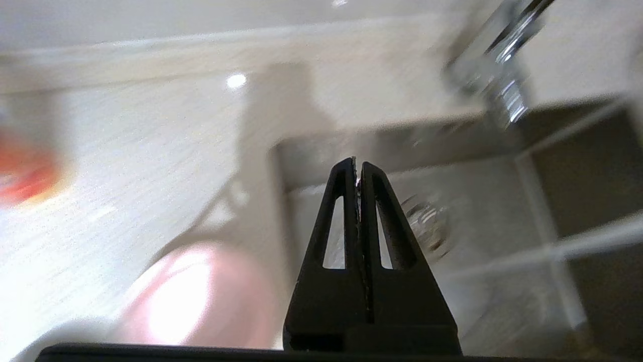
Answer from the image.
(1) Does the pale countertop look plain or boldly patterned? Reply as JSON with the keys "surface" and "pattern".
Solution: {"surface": "countertop", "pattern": "mostly plain"}
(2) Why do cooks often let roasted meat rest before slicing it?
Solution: Resting helps the meat hold on to its juices when it's cut.
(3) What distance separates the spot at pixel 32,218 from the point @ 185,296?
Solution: Approximately 0.159 metres.
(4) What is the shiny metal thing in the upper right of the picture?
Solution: It's a faucet.
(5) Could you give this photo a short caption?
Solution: Gripper beside a kitchen sink
